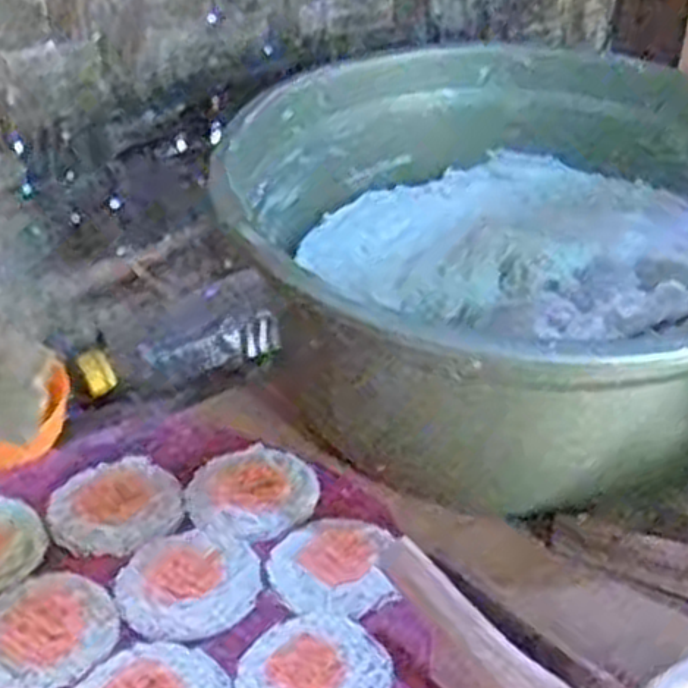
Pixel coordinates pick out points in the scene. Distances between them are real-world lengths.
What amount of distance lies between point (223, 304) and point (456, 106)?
257 mm

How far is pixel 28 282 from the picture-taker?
0.924 m

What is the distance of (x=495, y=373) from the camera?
0.623 metres

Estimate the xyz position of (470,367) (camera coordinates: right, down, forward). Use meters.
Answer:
(0.070, 0.013, 0.624)

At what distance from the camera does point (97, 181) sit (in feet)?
3.019

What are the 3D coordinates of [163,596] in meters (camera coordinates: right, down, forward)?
(-0.102, 0.145, 0.666)

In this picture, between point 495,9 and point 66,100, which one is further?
point 495,9

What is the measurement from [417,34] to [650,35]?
0.912ft

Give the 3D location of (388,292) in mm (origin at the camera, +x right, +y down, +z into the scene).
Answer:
(32, -36, 805)

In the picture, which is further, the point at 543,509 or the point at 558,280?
the point at 558,280

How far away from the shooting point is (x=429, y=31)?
1042 millimetres

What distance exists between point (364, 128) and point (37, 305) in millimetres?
293

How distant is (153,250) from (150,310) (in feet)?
0.165

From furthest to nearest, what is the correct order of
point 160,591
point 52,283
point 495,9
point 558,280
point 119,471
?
1. point 495,9
2. point 52,283
3. point 558,280
4. point 119,471
5. point 160,591

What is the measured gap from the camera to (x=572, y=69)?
0.919m

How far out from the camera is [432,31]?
1.042 metres

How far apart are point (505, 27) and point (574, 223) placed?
28.6 centimetres

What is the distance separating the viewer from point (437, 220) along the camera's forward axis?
2.923 ft

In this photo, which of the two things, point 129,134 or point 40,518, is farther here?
point 129,134

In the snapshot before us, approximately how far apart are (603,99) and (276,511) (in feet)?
1.443

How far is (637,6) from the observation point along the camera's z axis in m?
1.129

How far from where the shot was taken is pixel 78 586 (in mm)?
679

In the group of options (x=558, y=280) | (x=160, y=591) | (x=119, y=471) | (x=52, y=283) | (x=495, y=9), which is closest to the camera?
(x=160, y=591)
